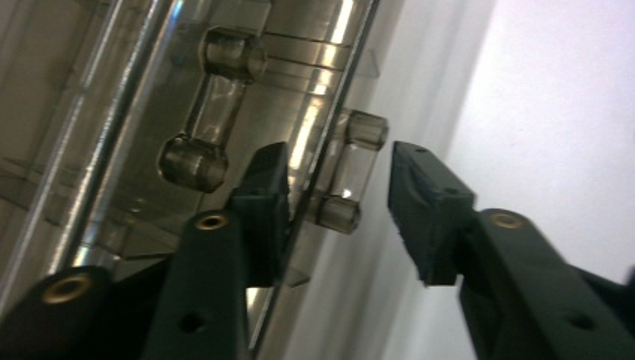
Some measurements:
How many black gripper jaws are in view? There are two black gripper jaws.
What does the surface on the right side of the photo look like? It is a plain, pale white or light grey surface.
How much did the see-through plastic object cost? The photo can't show its price.
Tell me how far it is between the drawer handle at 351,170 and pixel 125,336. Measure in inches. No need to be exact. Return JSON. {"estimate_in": 3}
